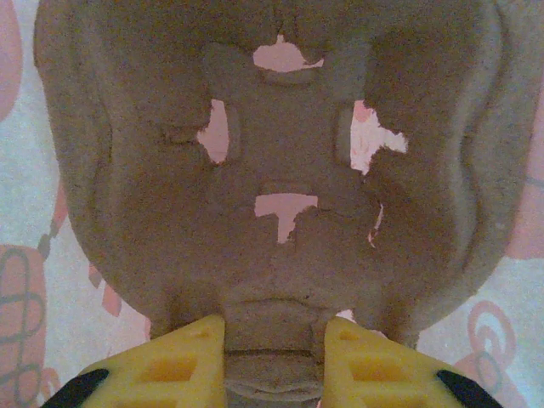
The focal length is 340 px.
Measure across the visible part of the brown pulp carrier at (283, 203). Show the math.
Physical span ~ 10.1 cm
Edge pixels: (67, 203), (518, 203)
Span in pixels = 518 - 67 = 451 px
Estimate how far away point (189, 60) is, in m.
0.086
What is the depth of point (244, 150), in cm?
9.6
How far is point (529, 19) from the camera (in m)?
0.063
